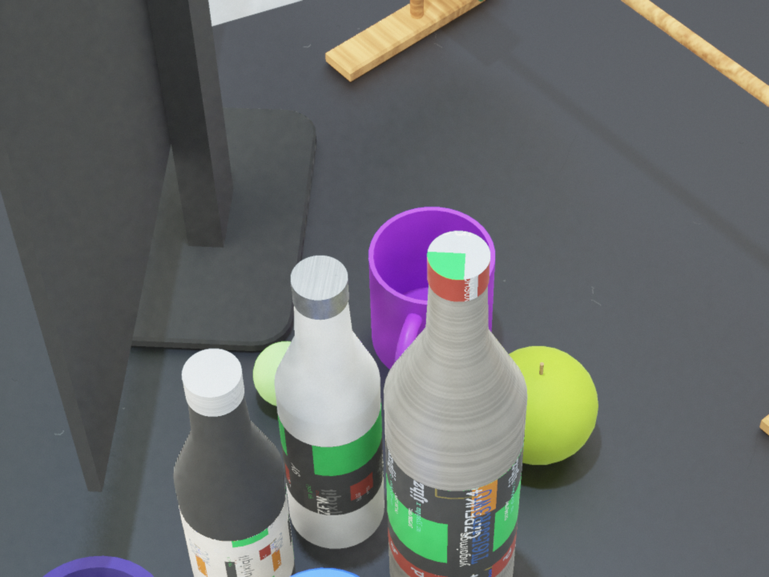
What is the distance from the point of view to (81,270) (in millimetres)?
892

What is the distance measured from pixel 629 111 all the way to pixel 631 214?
0.102m

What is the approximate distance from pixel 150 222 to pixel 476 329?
1.000 ft

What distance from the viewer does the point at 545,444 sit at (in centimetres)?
105.4

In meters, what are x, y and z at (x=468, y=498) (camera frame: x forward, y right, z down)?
(0.919, 0.045, 0.113)

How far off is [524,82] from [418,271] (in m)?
0.220

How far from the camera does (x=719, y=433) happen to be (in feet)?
3.642

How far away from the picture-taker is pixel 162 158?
3.610 ft

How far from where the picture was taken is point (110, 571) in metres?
1.006

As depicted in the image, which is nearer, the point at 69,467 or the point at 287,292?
the point at 69,467

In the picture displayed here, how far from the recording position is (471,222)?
111.3 cm

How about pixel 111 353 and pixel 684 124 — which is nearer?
pixel 111 353

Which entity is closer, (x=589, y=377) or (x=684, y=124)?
(x=589, y=377)

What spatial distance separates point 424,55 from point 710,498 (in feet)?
1.435

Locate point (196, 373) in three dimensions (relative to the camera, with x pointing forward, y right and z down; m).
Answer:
(0.863, -0.094, 0.043)

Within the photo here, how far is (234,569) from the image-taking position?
3.149 feet

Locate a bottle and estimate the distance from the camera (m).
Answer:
(329,413), 0.951 m

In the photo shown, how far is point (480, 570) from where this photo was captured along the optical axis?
98.6 centimetres
